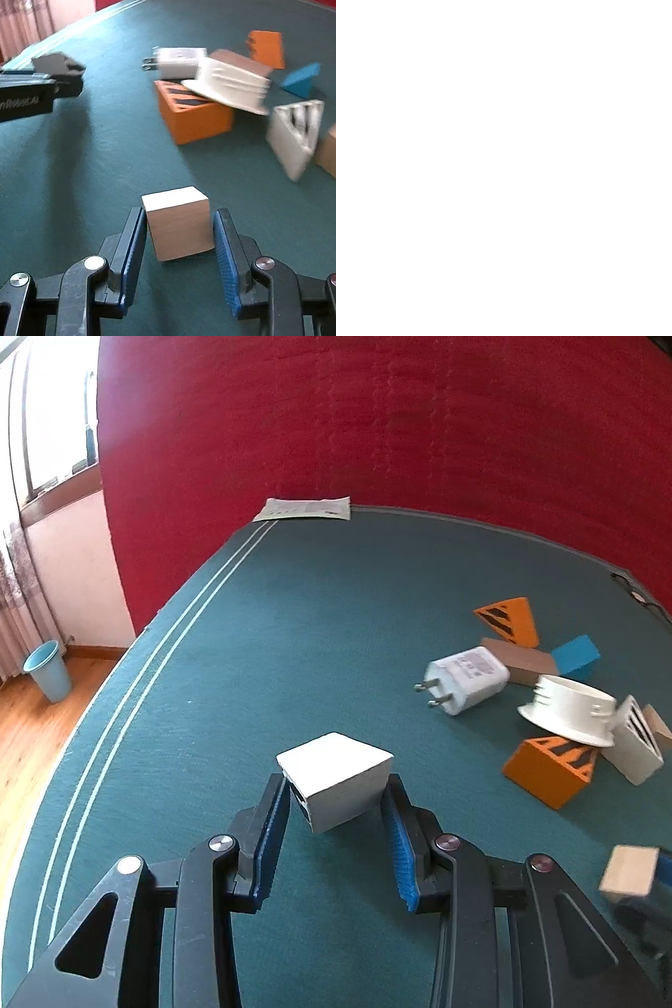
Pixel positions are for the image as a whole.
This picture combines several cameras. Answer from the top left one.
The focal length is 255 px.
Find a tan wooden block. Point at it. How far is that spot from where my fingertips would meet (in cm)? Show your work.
Where the fingertips would meet: pixel (180, 217), depth ≈ 12.9 cm
Tan wooden block: pixel (180, 223), depth ≈ 11.4 cm
Ahead = object depth - fingertip depth = 11.4 - 12.9 = -1.5 cm
Right of the fingertips ≈ 0.0 cm
Down from the fingertips ≈ -0.1 cm
Distance = √(ahead² + right² + down²) = √((-1.5)² + 0.0² + (-0.1)²) = 1.5 cm
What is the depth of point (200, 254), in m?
0.125
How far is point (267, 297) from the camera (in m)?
0.064
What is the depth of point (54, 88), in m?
0.132
